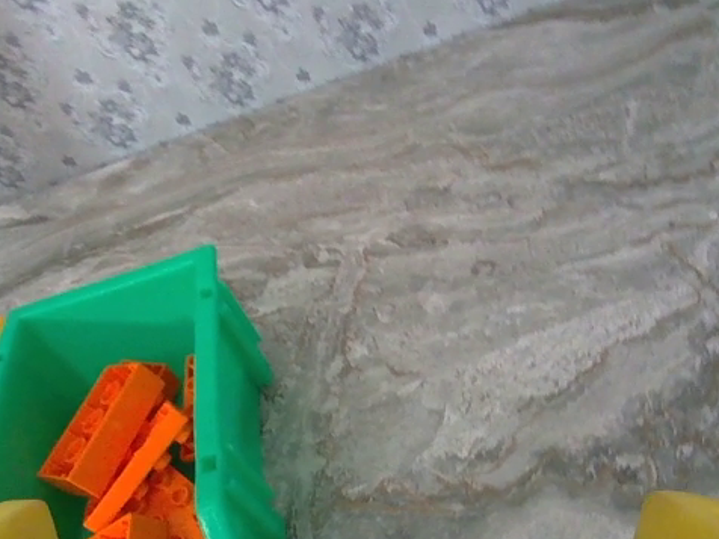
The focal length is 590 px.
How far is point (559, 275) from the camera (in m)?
0.321
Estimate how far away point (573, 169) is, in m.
0.370
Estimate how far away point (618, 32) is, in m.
0.450
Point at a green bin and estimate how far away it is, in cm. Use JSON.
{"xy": [168, 310], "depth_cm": 31.0}
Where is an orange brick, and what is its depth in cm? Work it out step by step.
Location: (85, 459)
Edge pixels: (66, 490), (143, 367)
Span in pixels = √((143 − 66)² + (490 − 367)²) = 145 px
Real span ≈ 6.7 cm
Distance from the camera = focal length × real span ÷ span in pixels = 590 × 6.7 ÷ 145 = 27.3 cm
